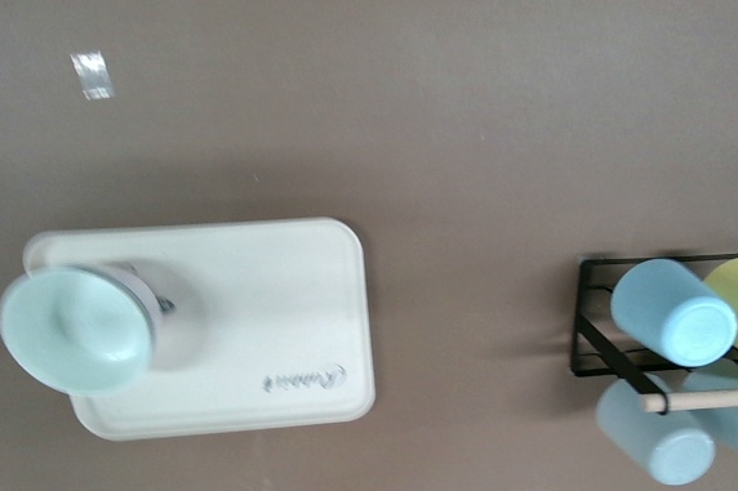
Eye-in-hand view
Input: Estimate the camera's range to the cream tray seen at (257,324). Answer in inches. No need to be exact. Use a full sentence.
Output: In this image, the depth of the cream tray seen at (257,324) is roughly 20 inches.
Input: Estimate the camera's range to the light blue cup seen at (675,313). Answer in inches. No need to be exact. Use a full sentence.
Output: In this image, the depth of the light blue cup seen at (675,313) is roughly 15 inches.
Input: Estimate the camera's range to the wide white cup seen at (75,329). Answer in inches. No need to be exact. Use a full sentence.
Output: In this image, the depth of the wide white cup seen at (75,329) is roughly 18 inches.
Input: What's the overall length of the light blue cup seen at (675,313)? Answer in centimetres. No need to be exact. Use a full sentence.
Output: Judging from the image, the light blue cup seen at (675,313) is about 10 centimetres long.
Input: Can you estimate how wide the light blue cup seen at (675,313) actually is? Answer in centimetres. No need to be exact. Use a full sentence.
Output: The true width of the light blue cup seen at (675,313) is 7 centimetres.
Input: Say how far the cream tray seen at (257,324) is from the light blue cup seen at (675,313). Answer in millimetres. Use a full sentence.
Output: The distance separating the cream tray seen at (257,324) and the light blue cup seen at (675,313) is roughly 377 millimetres.
